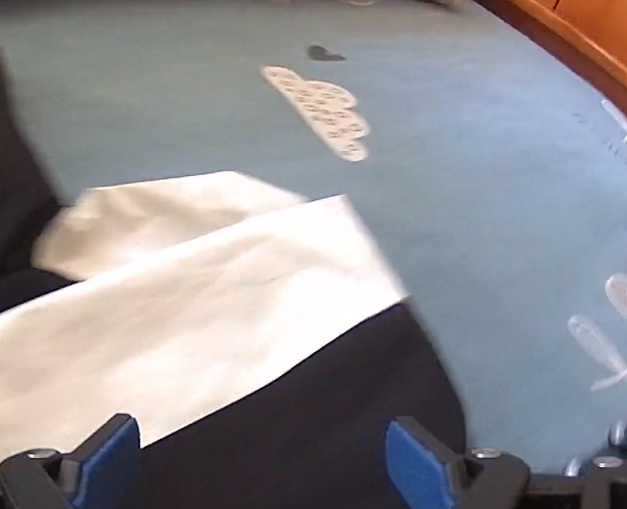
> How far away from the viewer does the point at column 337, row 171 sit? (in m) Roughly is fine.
Approximately 0.41 metres
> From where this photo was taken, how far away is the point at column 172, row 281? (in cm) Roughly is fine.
Approximately 24 centimetres
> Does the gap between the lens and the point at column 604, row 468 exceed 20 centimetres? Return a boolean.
False
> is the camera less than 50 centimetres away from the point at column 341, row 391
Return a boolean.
True
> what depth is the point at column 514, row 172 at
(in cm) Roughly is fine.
Approximately 49 centimetres
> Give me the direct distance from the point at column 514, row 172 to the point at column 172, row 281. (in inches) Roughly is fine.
Approximately 14 inches
